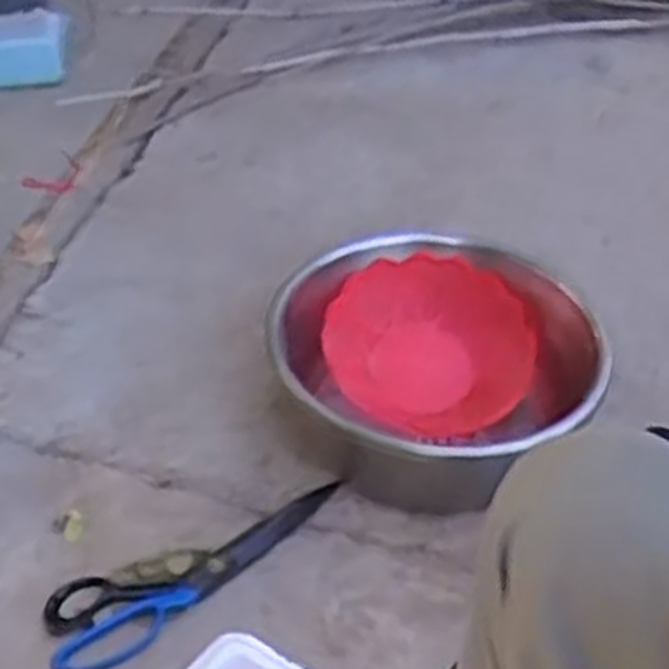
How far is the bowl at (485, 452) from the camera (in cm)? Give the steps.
Opposite edges: (270, 363), (612, 363)
Physical size ≈ 33.3 cm
Apparent size = 612 − 270 = 342 px
Focal length ≈ 1140 px
Depth = focal length × physical size / apparent size = 1140 × 33.3 / 342 = 111.0 cm
